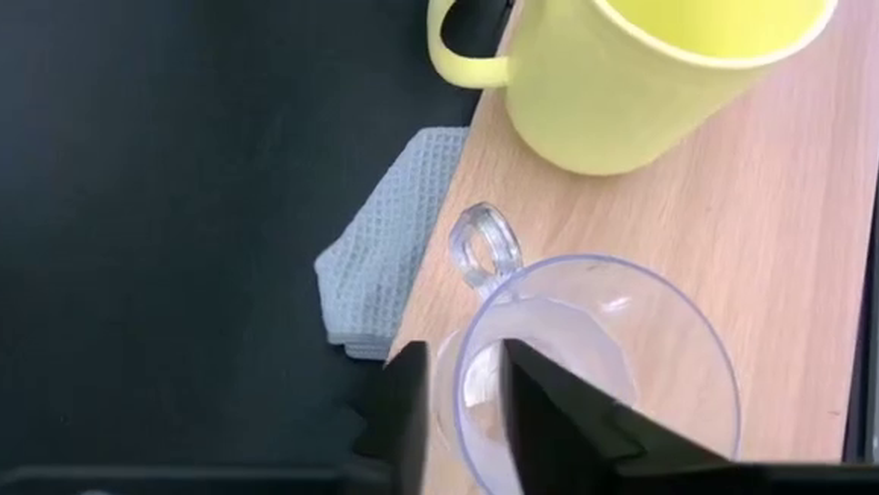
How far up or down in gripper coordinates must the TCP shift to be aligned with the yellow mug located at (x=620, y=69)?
The TCP, moving up or down in the end effector's frame to center on the yellow mug located at (x=620, y=69), needs to go 6.2 centimetres up.
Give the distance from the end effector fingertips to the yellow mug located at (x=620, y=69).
Right now, the yellow mug located at (x=620, y=69) is 10.1 centimetres from the gripper tips.
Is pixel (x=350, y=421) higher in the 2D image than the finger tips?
No.
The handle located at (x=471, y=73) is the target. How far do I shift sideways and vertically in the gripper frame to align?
The in-plane displacement from the gripper axis to the handle located at (x=471, y=73) amounts to 1.2 centimetres right and 6.2 centimetres up.
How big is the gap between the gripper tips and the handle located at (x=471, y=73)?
The separation between the fingertips and the handle located at (x=471, y=73) measures 13.6 centimetres.
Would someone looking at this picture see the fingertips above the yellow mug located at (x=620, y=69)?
No.
